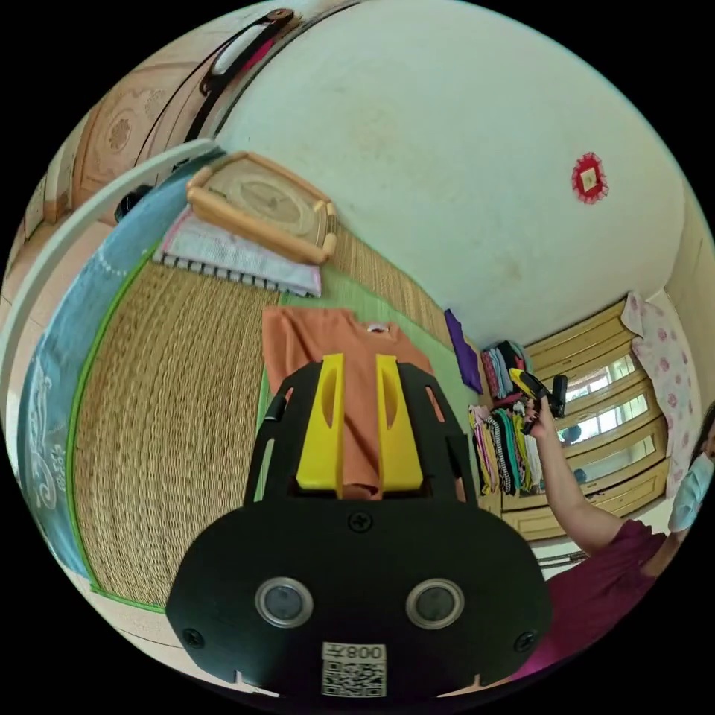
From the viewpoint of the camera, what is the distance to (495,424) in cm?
94.2

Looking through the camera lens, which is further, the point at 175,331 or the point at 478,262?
the point at 478,262

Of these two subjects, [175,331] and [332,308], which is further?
[332,308]

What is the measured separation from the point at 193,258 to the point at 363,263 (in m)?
0.633

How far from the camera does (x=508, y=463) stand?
2.704ft

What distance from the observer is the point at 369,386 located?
529 mm

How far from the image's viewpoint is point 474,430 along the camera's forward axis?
3.315 feet

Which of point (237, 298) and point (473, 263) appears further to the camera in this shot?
point (473, 263)

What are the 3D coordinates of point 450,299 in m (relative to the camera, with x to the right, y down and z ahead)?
(0.611, -0.428, 1.295)

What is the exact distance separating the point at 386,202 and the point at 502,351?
5.293 ft

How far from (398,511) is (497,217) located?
1191 millimetres

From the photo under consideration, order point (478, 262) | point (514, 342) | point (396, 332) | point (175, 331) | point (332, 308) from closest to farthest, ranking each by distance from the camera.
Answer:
point (175, 331)
point (332, 308)
point (396, 332)
point (478, 262)
point (514, 342)

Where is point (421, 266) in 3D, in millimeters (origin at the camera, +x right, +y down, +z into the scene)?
(332, -529, 1042)

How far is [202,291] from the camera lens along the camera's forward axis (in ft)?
1.088

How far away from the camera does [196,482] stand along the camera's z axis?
223 millimetres

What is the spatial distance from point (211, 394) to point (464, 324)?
1711 millimetres

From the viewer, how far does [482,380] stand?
1.569 meters

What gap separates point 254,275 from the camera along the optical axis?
16.29 inches

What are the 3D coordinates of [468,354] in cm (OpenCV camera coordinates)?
(76.2, -6.0, 136.3)

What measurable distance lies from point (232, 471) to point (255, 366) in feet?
0.632

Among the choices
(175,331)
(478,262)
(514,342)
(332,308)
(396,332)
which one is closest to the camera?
(175,331)

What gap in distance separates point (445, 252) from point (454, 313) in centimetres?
58.0

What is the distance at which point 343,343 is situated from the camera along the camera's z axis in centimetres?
54.5
